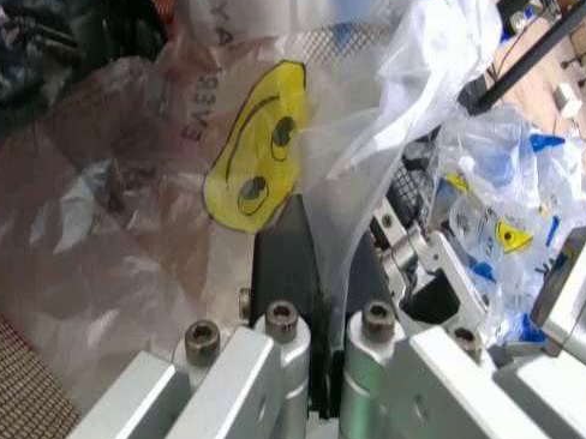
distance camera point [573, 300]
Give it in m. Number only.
0.193
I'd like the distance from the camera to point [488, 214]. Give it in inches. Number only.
31.3
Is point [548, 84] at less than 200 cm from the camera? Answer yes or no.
No.
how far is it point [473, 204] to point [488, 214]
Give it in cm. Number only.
2.9
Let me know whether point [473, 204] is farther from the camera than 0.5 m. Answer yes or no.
Yes.
